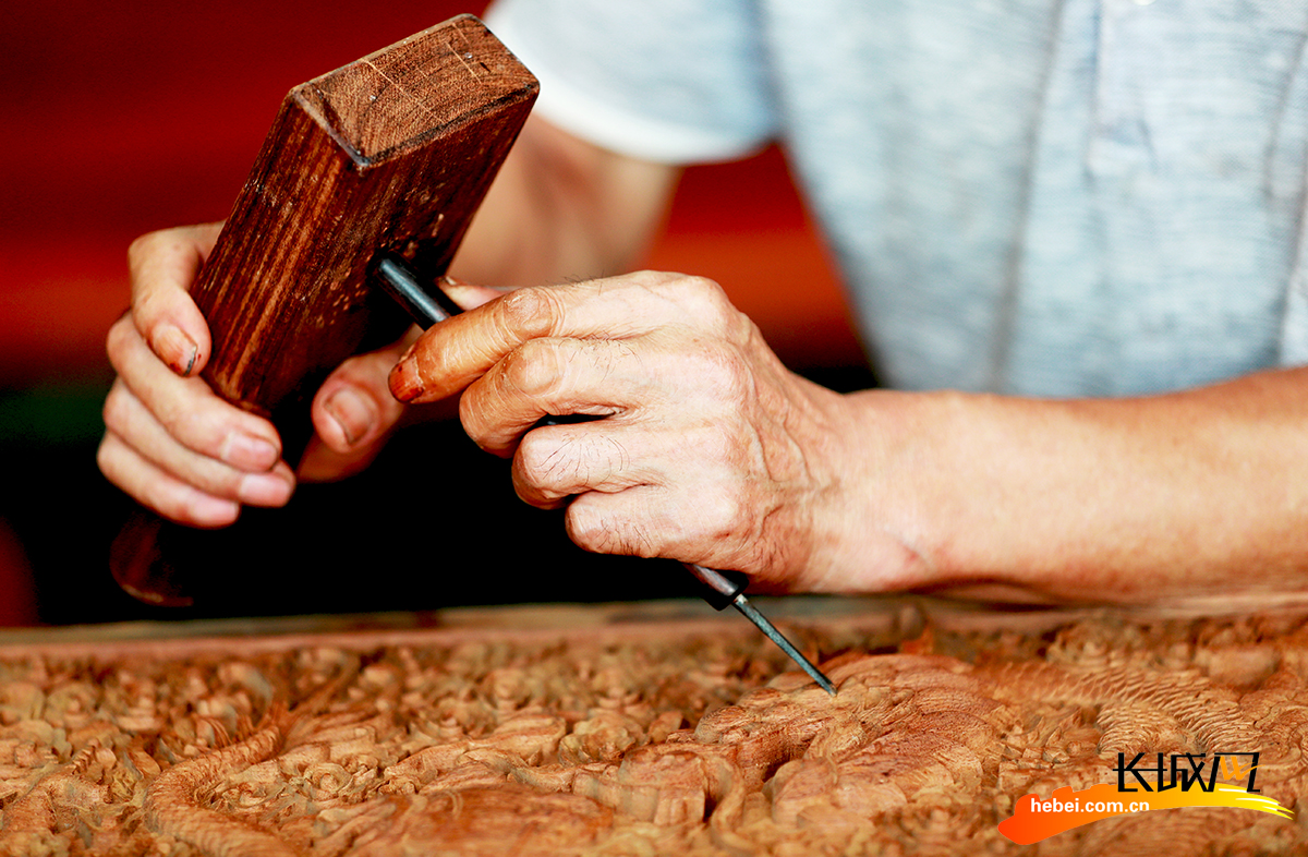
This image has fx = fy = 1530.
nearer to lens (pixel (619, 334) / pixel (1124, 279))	Pixel (619, 334).
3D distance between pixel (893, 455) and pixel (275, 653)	245 millimeters.
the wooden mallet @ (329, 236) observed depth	471 millimeters.
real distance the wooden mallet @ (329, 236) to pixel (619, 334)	94 millimeters.
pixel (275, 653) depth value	580 millimeters.
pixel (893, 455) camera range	525 millimeters.
